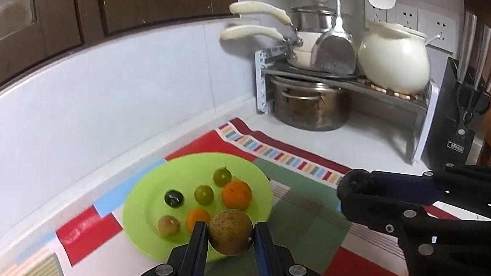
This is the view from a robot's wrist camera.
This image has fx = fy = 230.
Query: What is the depth value of the dark fruit @ <174, 199>?
Result: Approximately 31.0 cm.
Query: narrower than 4 cm, the small greenish-brown fruit @ <229, 227>?
Result: Yes.
Query: Which would the camera see as farther away: the green plate @ <182, 174> or the small greenish-brown fruit @ <229, 227>?
Result: The green plate.
Query: How far would I have to move to get from the small greenish-brown fruit @ <229, 227> to the green plate @ <182, 174> in a straight line?
Result: Approximately 27.7 cm.
